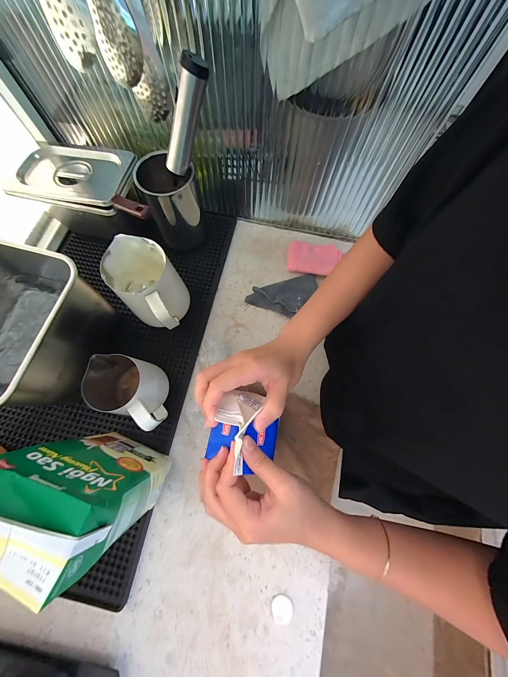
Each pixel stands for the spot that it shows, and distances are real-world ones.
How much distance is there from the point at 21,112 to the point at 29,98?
0.071 feet

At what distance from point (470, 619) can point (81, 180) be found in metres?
0.64

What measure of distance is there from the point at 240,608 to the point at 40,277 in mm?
505

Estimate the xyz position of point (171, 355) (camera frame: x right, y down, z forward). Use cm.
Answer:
(-13.1, 2.7, 37.6)

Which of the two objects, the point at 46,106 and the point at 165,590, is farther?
the point at 46,106

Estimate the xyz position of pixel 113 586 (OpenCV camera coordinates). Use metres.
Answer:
(-0.169, 0.298, 0.288)

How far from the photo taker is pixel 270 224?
45.8 centimetres

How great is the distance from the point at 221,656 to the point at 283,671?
0.07 m

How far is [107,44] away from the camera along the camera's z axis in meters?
0.24

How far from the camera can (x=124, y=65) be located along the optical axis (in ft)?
0.82

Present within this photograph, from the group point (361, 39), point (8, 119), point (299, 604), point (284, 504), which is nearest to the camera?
point (284, 504)

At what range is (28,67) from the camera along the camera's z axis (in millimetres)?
306

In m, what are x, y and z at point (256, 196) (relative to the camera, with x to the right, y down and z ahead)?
(0.004, -0.248, 0.417)

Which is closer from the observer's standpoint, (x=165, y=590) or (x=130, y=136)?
(x=165, y=590)

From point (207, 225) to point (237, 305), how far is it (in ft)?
0.54

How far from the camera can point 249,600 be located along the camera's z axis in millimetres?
289

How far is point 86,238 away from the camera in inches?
16.92

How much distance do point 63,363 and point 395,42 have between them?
50.1 centimetres

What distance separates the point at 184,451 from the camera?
339 millimetres

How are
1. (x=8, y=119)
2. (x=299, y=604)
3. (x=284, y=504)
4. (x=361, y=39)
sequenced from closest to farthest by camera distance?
1. (x=284, y=504)
2. (x=361, y=39)
3. (x=299, y=604)
4. (x=8, y=119)

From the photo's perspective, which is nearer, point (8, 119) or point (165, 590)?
point (165, 590)

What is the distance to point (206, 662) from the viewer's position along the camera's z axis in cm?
26.8

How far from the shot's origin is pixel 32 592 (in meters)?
0.15
